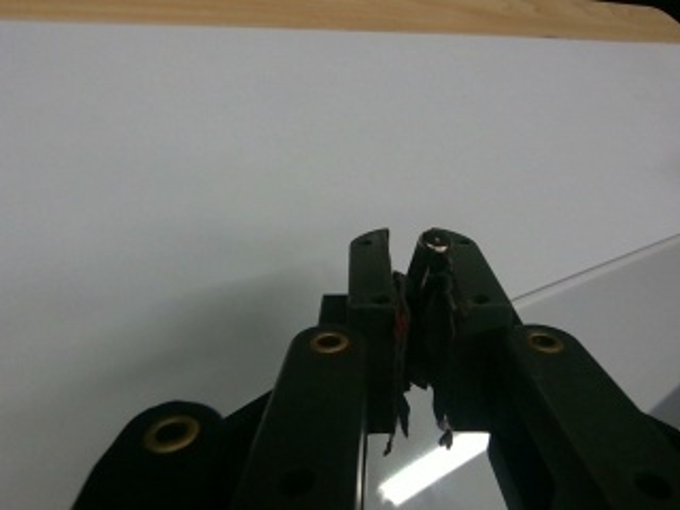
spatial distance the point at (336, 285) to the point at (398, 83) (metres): 0.126
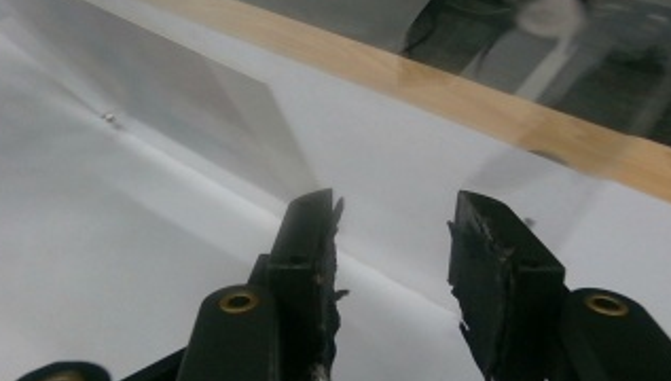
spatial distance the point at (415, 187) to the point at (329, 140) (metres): 0.081
